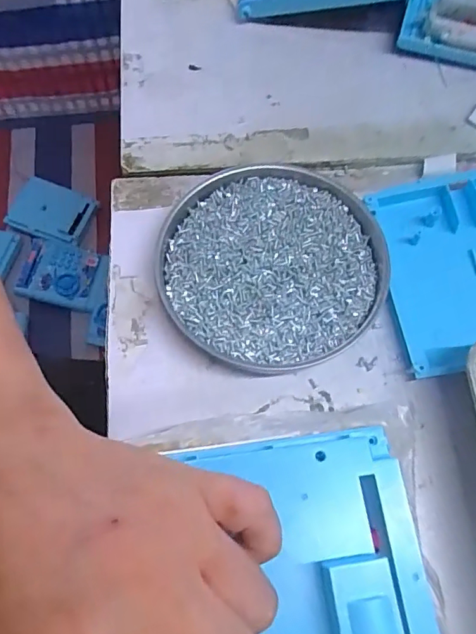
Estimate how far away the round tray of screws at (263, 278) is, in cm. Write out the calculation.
Opposite edges: (155, 269), (390, 269)
Actual span ≈ 14.6 cm
Span in the image = 390 - 155 = 235 px
Focal length ≈ 500 px
Depth = focal length · actual span / span in the image = 500 · 14.6 / 235 = 31.1 cm
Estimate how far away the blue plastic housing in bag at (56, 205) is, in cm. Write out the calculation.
Opposite edges: (13, 198), (86, 227)
Actual span ≈ 16.8 cm
Span in the image = √((86 - 13)² + (227 - 198)²) = 79 px
Depth = focal length · actual span / span in the image = 500 · 16.8 / 79 = 106.3 cm
